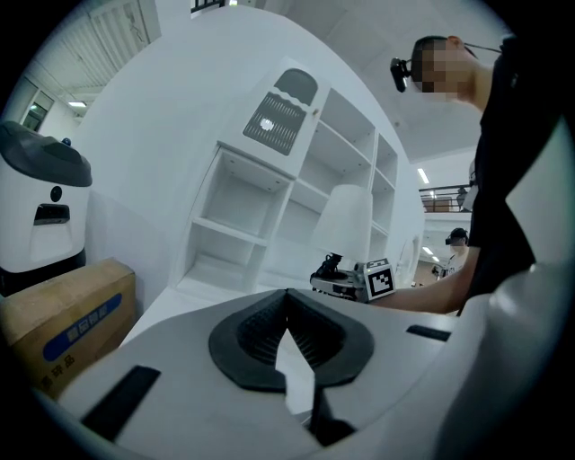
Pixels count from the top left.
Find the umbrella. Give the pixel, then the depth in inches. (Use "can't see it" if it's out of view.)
can't see it
